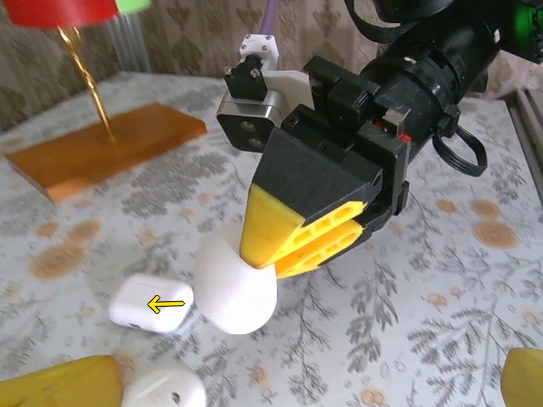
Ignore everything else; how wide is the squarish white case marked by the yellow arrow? 5.6 centimetres
